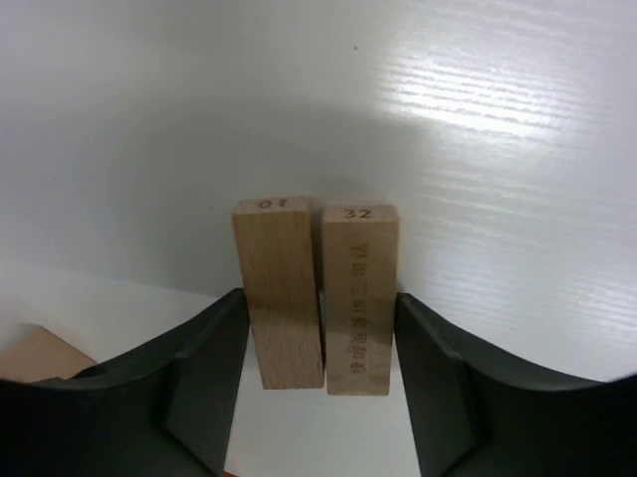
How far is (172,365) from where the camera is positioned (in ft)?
0.253

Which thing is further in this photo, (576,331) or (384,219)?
(576,331)

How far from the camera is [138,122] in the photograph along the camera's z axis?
0.404 feet

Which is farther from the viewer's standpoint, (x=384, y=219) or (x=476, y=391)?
(x=384, y=219)

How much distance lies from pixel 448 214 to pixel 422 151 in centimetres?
2.4

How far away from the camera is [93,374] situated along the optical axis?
0.233 ft

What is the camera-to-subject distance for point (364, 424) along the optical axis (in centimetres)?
17.7

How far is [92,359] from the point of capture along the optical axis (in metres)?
0.165

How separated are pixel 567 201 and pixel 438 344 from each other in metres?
0.078

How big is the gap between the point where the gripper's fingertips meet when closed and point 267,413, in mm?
66

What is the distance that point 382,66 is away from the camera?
0.114 metres

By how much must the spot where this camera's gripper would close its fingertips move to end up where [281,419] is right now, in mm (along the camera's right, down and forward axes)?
(-17, 59, 28)

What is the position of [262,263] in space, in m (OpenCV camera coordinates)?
(-0.020, 0.006, 0.124)

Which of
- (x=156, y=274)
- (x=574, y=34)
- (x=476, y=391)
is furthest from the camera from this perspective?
(x=156, y=274)

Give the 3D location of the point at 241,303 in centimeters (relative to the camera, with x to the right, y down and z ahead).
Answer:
(-2.8, 2.0, 13.2)

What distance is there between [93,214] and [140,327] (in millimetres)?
49

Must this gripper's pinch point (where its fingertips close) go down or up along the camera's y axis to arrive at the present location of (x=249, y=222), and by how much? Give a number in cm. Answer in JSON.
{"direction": "up", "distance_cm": 2.8}

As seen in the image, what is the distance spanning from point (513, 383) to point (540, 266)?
96 millimetres

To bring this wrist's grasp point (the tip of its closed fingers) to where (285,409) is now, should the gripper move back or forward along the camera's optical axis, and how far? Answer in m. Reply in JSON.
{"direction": "forward", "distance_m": 0.025}

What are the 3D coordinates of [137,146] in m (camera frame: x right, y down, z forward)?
(-0.061, -0.031, 0.126)

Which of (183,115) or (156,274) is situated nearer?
(183,115)

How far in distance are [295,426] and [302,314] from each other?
0.248ft

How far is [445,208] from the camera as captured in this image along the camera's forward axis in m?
0.132

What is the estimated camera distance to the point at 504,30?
11.0 centimetres

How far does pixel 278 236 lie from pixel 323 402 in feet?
0.296

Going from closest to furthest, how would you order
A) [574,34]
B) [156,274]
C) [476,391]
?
[476,391] < [574,34] < [156,274]

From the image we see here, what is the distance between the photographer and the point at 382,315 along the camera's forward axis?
5.23 inches
